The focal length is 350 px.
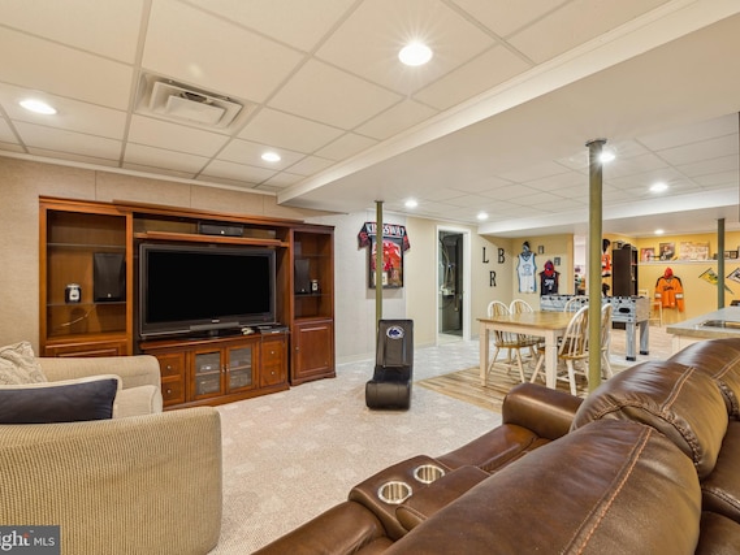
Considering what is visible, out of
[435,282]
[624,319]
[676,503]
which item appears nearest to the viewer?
[676,503]

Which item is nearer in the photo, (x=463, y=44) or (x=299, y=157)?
(x=463, y=44)

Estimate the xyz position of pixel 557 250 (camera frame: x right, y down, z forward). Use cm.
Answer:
(402, -58, 737)

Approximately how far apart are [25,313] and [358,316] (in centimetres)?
356

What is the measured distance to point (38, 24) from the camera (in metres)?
1.62

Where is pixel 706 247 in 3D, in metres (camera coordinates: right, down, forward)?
(7.99, -0.71, 7.98)

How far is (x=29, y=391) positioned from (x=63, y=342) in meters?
1.97

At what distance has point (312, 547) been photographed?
99 cm

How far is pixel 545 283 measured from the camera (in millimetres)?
7428

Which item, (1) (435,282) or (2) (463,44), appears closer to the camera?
(2) (463,44)

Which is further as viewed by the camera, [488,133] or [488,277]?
[488,277]

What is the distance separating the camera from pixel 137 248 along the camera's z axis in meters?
3.67

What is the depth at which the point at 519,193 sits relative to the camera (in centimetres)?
455

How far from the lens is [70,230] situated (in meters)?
3.49

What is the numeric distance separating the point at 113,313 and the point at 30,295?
24.7 inches

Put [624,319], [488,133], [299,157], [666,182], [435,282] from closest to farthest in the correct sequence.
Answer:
[488,133], [299,157], [666,182], [624,319], [435,282]

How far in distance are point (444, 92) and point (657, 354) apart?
5910 mm

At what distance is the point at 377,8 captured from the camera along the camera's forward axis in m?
1.47

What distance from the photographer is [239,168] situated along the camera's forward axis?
143 inches

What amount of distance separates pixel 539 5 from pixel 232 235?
3.42 metres

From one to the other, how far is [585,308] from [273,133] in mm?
3375

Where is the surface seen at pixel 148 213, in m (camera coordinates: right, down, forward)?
(-2.11, -0.61, 3.50)

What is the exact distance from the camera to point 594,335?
2565 millimetres
